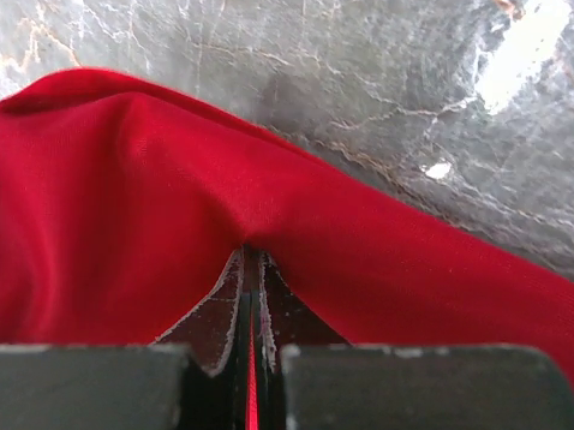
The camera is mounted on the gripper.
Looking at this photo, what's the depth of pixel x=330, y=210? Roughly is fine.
11 centimeters

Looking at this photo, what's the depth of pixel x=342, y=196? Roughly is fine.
11 centimeters

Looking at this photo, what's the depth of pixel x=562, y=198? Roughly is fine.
9 centimeters

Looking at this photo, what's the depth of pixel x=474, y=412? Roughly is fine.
3 centimeters

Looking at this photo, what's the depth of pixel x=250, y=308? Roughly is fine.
10 centimeters

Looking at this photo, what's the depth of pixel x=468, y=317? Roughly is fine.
10 centimeters

